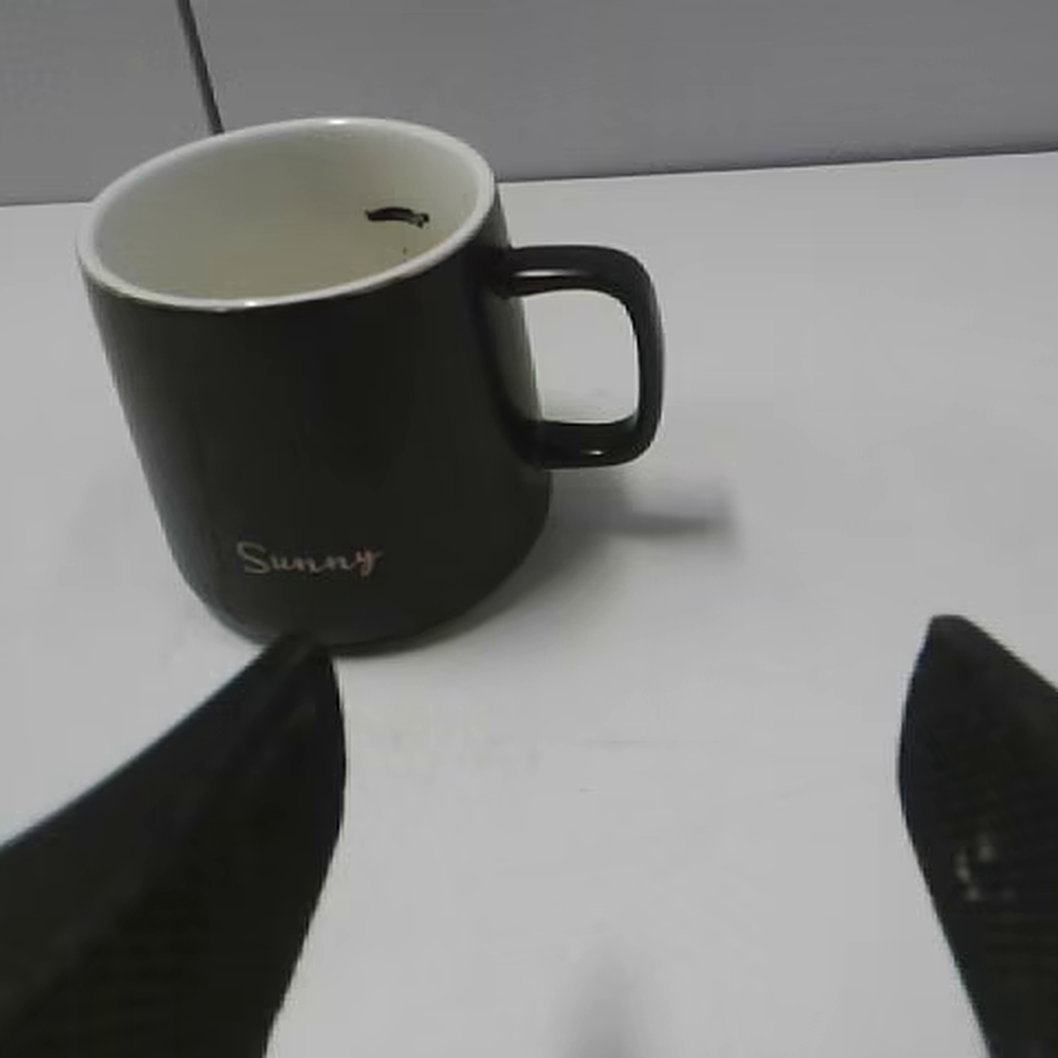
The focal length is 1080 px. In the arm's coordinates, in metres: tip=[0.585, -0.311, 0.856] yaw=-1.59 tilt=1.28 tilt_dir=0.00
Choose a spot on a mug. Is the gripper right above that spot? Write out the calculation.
Mug: at (327, 386)
Where the gripper would land: (650, 1034)
Offset right in the picture ≈ -0.054 m
Offset up in the picture ≈ 0.085 m
Picture right, in the arm's axes = (cos(yaw), sin(yaw)) = (cos(-1.59), sin(-1.59)) = (-0.019, -1.000)
Picture up, in the arm's axes = (-sin(yaw), cos(yaw)) = (1.000, -0.019)
Move = offset right × picture right + offset up × picture up = -0.054 × (-0.019, -1.000) + 0.085 × (1.000, -0.019) = (0.086, 0.052) m
New position = tip + move = (0.585, -0.311) + (0.086, 0.052) = (0.671, -0.259) m
Distance to move = √(0.086² + 0.052²) = 0.100 m
Lined up (within 0.02 m)? 0.100 ≥ 0.02, so no
